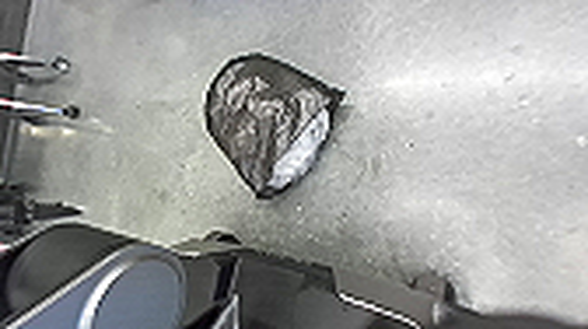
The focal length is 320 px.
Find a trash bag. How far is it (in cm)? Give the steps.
Pixel: (271, 106)
Edge pixels: (209, 98), (315, 151)
Span in pixels = sqrt((315 - 209)**2 + (151 - 98)**2) = 119 px
Actual span ~ 30.4 cm
Distance = focal length * actual span / span in pixels = 320 * 30.4 / 119 = 81.7 cm
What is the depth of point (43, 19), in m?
2.03
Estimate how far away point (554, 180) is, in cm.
60.2
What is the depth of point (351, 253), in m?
0.78
